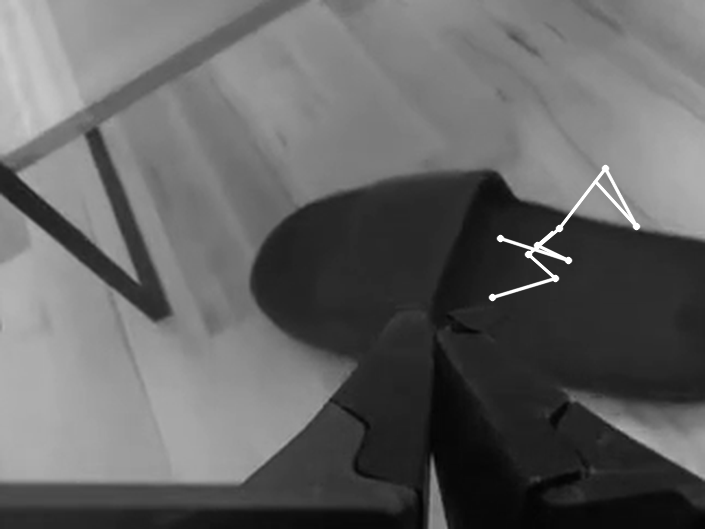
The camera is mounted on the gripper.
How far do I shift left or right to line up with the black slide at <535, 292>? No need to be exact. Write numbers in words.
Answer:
seven centimetres right
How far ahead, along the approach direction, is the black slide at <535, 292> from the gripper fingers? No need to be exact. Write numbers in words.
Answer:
twenty centimetres
